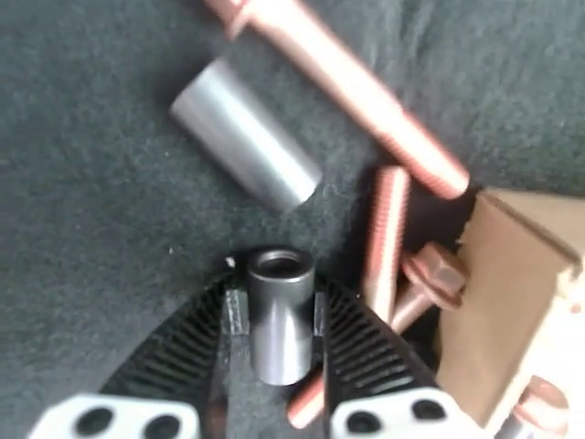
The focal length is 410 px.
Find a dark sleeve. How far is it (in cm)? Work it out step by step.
Pixel: (277, 338)
Endpoints: (281, 249), (281, 385)
Apparent span = 385 - 249 = 136 px
Actual span ≈ 4.0 cm
Depth = focal length × actual span / apparent span = 410 × 4.0 / 136 = 12.1 cm
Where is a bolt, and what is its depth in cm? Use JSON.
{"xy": [347, 87], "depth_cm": 10.9}
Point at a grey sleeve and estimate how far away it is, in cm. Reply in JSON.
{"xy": [245, 146], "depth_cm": 10.3}
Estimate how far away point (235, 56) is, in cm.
10.8
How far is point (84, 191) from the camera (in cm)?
11.6
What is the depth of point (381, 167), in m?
0.12
